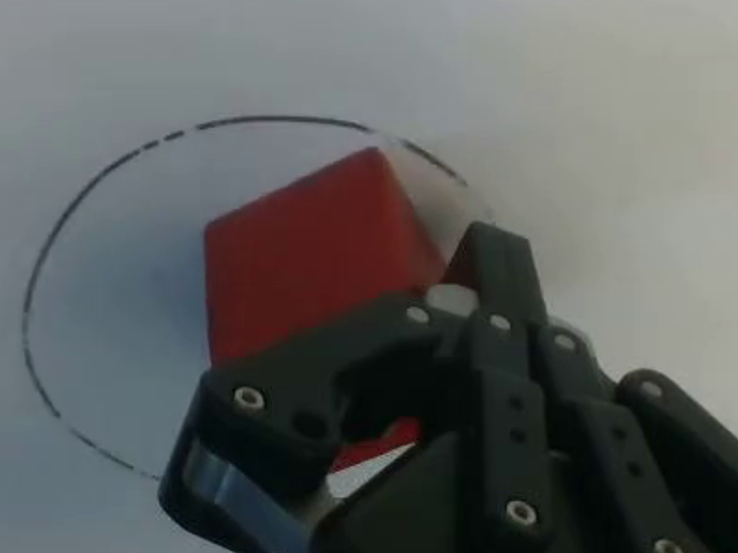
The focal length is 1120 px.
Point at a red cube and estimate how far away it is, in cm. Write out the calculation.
Position in the image: (311, 258)
Edges: (208, 288), (414, 212)
Size in pixels = √((414 - 208)² + (288 - 212)²) = 220 px
Actual size ≈ 5.2 cm
Depth = focal length × actual size / size in pixels = 1120 × 5.2 / 220 = 26.5 cm
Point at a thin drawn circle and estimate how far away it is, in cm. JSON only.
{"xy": [108, 285], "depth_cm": 29.3}
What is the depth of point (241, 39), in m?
0.24
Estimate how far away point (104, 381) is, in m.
0.32
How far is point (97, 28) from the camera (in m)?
0.24
